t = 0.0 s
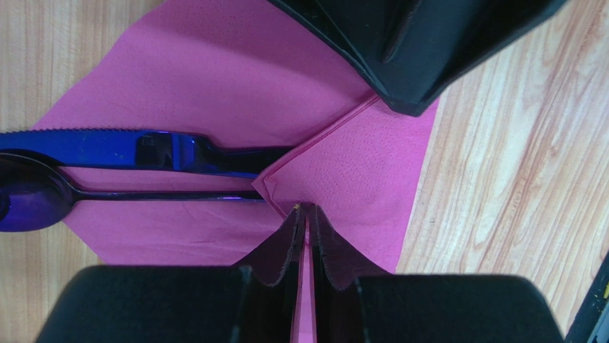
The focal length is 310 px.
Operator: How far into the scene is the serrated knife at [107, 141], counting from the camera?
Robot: ~14.3 cm
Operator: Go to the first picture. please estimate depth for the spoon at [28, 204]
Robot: ~13.8 cm
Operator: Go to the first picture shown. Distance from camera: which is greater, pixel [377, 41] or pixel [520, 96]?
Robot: pixel [520, 96]
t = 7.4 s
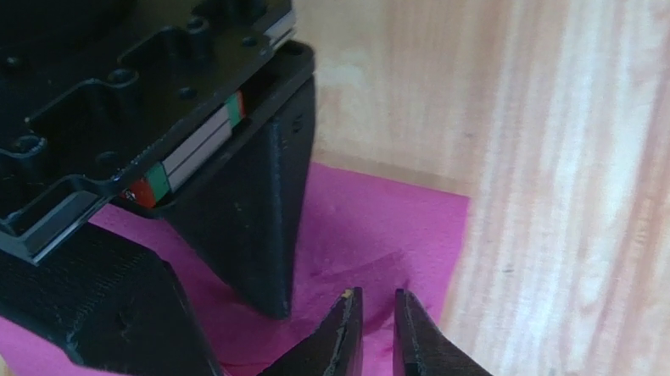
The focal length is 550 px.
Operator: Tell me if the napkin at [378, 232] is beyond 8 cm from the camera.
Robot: yes
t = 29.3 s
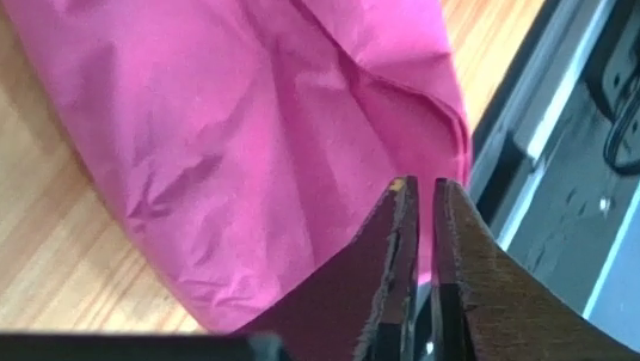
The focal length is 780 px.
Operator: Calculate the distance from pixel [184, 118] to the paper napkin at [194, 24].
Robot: ~2.2 cm
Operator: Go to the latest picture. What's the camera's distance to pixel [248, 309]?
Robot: ~20.4 cm
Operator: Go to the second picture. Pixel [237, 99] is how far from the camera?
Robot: ~11.4 cm
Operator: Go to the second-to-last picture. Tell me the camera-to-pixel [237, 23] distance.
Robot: ~12.2 cm
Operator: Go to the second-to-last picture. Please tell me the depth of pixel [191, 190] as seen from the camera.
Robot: ~10.8 cm
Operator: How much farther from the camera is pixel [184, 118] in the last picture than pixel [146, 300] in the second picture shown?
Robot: 7.7 cm
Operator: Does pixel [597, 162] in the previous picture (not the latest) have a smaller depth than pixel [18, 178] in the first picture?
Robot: no
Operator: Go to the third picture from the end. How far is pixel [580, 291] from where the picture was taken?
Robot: ~17.7 cm
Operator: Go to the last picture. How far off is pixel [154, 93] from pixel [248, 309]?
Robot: ~6.2 cm
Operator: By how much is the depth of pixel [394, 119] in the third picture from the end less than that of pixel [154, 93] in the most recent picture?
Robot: 2.9 cm
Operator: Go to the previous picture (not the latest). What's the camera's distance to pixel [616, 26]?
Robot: ~16.8 cm
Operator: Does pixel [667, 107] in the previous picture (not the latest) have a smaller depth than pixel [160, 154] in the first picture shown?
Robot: no
